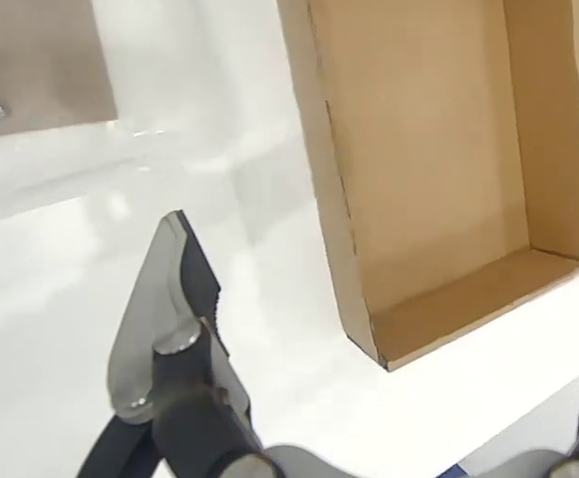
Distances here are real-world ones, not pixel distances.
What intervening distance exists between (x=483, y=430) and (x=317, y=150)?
1.108ft

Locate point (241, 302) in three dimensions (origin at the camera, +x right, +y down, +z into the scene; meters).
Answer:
(-0.030, 0.043, 0.336)

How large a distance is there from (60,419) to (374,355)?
0.197 metres

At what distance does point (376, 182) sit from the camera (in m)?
0.345

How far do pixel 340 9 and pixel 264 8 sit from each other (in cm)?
5.4

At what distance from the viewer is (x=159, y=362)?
0.301 ft

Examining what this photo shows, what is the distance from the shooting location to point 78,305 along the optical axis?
12.05 inches

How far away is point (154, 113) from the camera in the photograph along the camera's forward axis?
295 millimetres

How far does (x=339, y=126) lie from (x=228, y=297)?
14.3 cm

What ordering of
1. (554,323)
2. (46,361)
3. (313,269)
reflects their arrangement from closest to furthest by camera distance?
1. (46,361)
2. (313,269)
3. (554,323)

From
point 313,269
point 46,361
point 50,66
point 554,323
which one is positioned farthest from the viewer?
point 554,323

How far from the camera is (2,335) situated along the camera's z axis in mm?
296

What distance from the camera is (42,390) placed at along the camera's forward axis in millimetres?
309

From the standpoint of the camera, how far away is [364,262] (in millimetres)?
354

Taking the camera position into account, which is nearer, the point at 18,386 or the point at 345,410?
the point at 18,386

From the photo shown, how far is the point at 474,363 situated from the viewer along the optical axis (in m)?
0.420

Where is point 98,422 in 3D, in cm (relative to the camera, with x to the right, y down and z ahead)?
(-11.7, 11.4, 32.3)

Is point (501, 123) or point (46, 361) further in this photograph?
point (501, 123)

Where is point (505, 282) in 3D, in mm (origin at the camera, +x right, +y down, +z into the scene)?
(183, 39, 360)

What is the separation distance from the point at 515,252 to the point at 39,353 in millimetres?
376

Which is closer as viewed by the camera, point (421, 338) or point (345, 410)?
point (421, 338)

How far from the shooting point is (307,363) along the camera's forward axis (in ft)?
1.186

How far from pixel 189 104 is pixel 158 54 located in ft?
0.114
